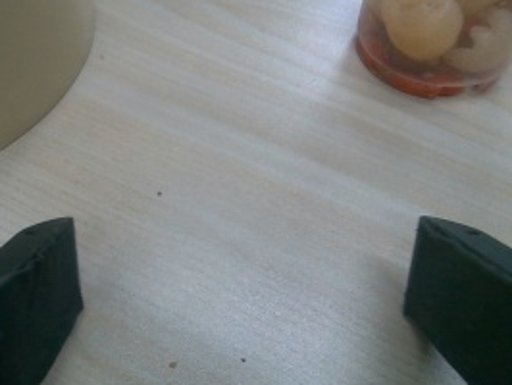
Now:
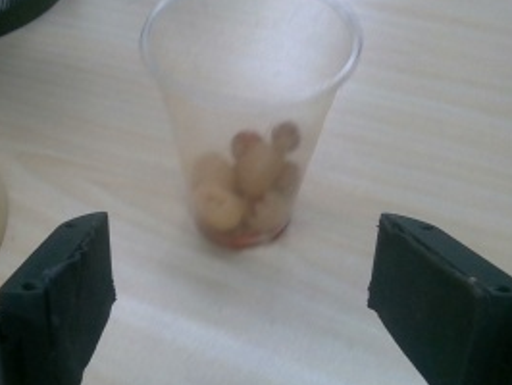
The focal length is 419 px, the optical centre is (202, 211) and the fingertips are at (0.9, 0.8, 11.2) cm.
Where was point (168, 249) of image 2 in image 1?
[325, 88]
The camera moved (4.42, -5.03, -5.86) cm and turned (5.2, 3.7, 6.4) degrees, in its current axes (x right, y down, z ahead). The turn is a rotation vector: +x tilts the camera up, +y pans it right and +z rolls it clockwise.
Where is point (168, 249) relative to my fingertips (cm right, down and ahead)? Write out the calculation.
Same point in image 1: (325, 88)
Lens distortion: small
With the camera's turn undone = (325, 88) rotated by (-5.2, -3.7, -6.4) degrees = (282, 119)
Parallax in y = 119 - 249 = -130 px
Pixels from centre = 119 - 211 = -92 px
Depth = (focal length · move down - pixels from centre · move ahead) / parallax = (419 · (-5.03) - (-92) · (-5.86)) / (-130) = (-2107.57 - 539.12) / (-130) = -2646.69 / (-130) = 20.4 cm
Right of the camera = (x - centre x) · depth / focal length = (168 - 202) · 20.4 / 419 = -1.7 cm
Down from the camera = (y - centre y) · depth / focal length = (249 - 211) · 20.4 / 419 = 1.9 cm
Offset = (right, down, depth) - fingertips = (-1.7, 1.9, 20.4) - (0.9, 0.8, 11.2) = (-2.6, 1.1, 9.2) cm
Between the fingers? no
